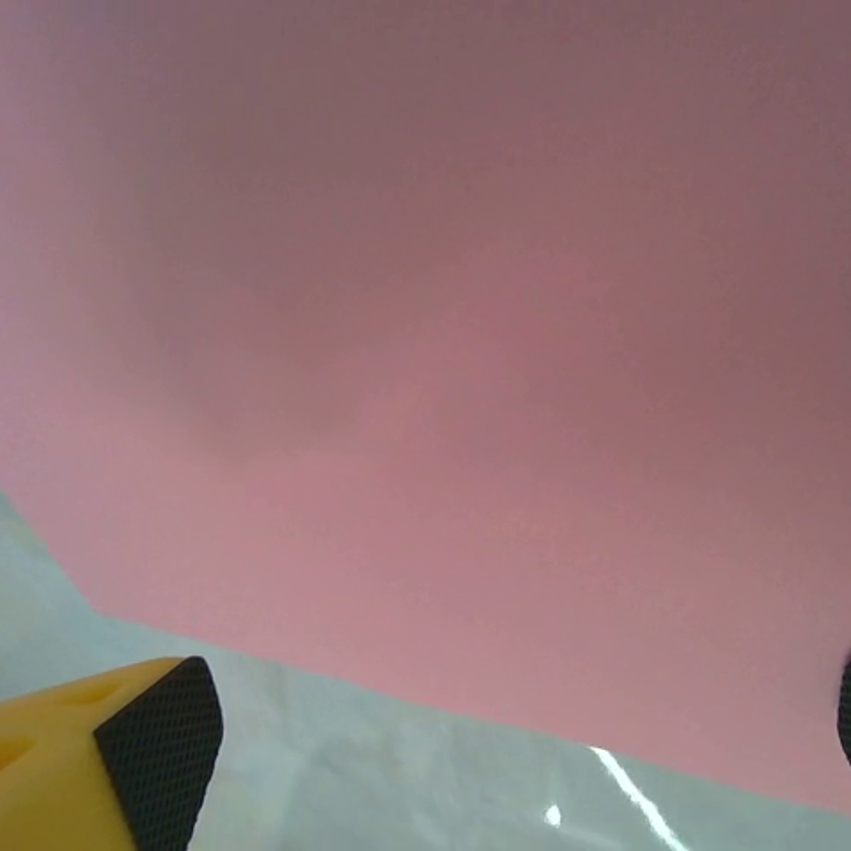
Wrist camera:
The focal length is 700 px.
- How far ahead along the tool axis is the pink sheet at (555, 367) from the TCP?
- 0.009 metres.
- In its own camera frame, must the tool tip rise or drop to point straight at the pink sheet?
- Up.
